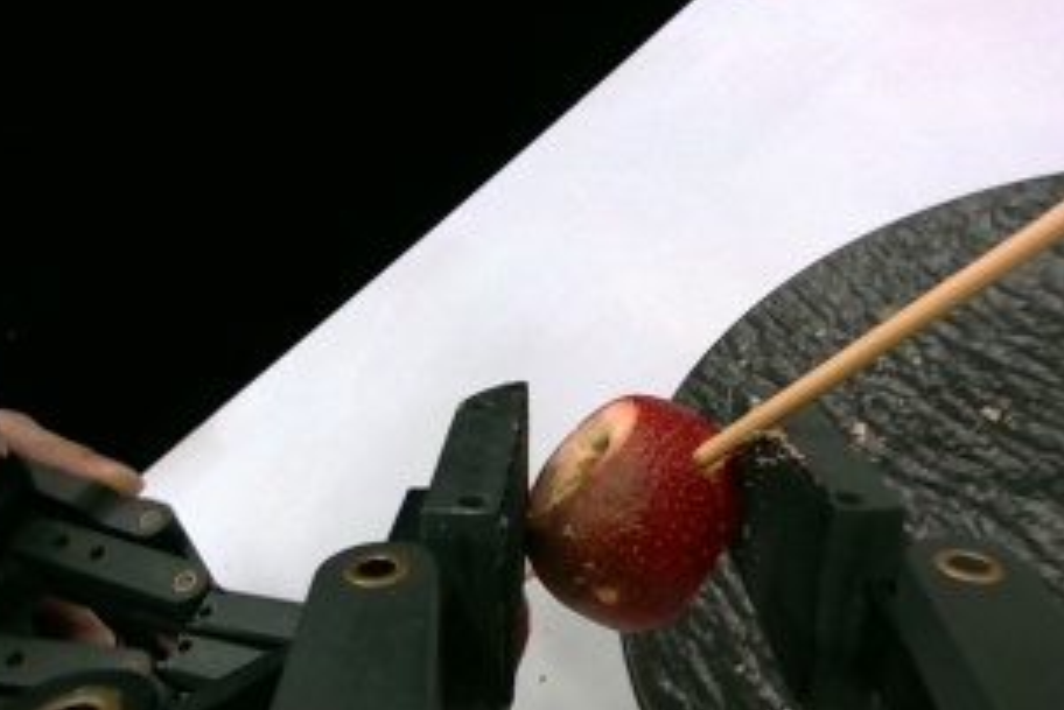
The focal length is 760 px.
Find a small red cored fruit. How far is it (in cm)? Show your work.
Location: (631, 512)
Edges: (574, 606), (689, 414)
Apparent size = sqrt((689 - 574)^2 + (606 - 414)^2) = 224 px
Physical size: about 2.7 cm
Distance = focal length * physical size / apparent size = 760 * 2.7 / 224 = 9.2 cm
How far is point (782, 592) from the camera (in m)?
0.081
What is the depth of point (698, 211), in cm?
35.1
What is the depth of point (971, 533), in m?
0.176
